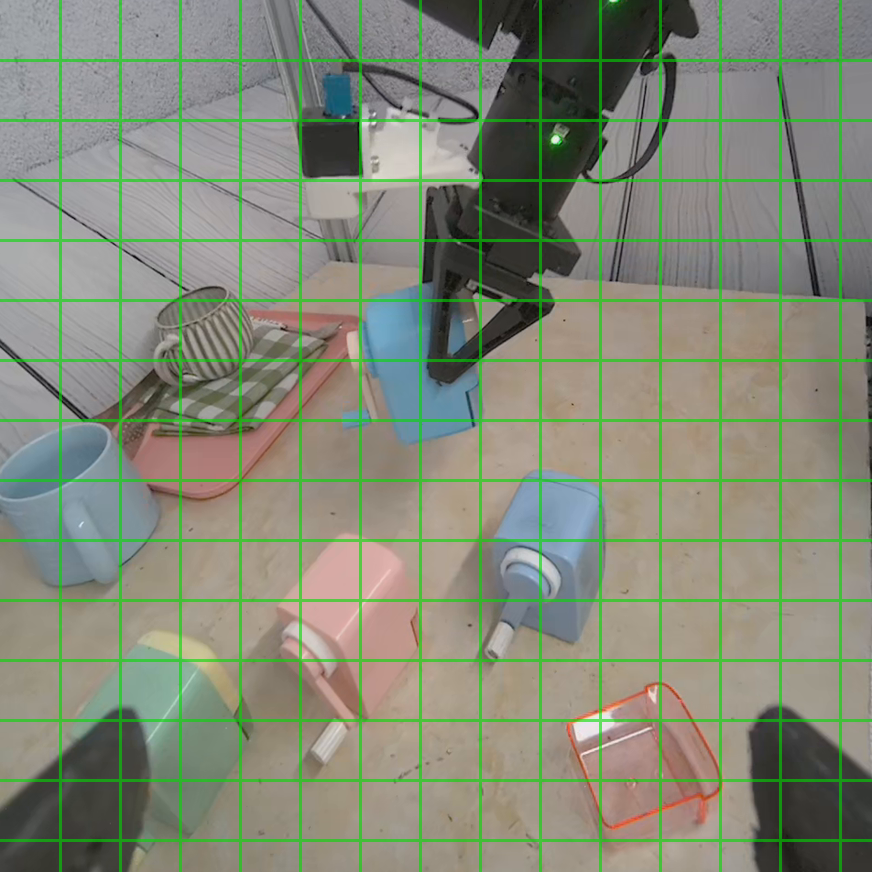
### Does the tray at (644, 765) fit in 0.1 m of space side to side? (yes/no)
Yes

